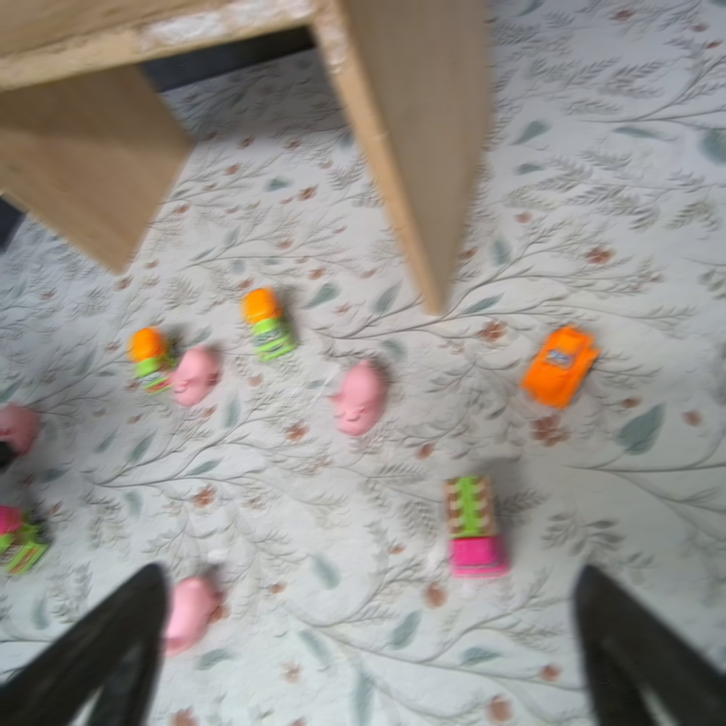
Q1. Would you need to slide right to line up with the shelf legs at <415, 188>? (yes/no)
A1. Yes

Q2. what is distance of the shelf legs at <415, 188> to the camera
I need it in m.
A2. About 0.224 m.

